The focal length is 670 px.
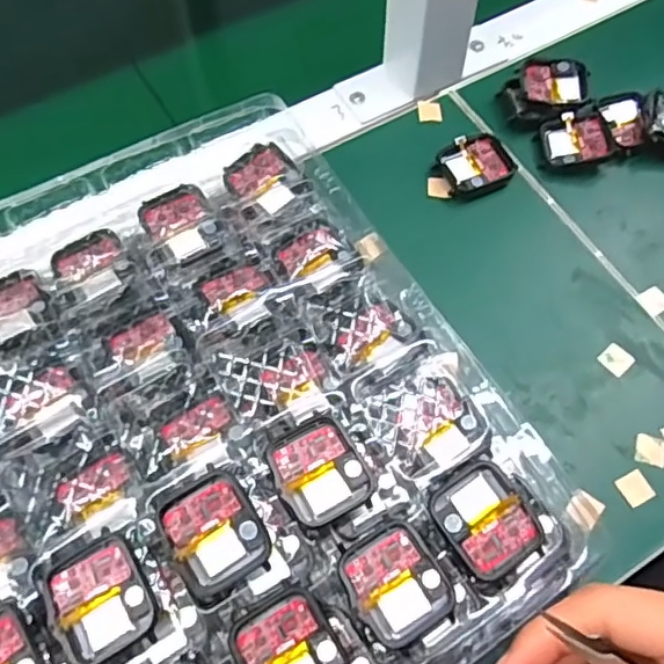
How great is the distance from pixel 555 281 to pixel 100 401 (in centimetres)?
26.0

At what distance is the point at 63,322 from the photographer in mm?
324

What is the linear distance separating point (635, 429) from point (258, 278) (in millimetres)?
213

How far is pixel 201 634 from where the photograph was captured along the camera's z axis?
0.898 feet

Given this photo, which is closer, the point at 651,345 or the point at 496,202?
the point at 651,345

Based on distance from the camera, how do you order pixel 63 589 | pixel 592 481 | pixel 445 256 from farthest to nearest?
pixel 445 256 > pixel 592 481 > pixel 63 589

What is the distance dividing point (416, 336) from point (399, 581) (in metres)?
0.113

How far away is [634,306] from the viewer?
38.0 cm

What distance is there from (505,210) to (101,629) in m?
0.310

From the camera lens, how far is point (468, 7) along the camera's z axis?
1.304ft

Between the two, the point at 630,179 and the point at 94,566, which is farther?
the point at 630,179

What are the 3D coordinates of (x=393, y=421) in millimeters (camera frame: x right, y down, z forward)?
(28, 41, 305)

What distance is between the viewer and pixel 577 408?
1.154ft

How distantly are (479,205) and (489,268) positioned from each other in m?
0.042

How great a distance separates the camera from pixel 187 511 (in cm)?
27.6

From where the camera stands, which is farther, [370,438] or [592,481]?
[592,481]

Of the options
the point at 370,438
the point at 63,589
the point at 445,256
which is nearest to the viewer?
the point at 63,589

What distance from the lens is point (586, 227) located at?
0.405 m

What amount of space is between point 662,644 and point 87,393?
0.252 m

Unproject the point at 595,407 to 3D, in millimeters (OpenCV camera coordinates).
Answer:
(141, 40, 352)

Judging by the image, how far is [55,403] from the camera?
0.308m

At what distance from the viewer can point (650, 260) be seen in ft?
1.285

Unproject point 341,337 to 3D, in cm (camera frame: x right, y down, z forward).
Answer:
(0.5, 0.3, 31.9)
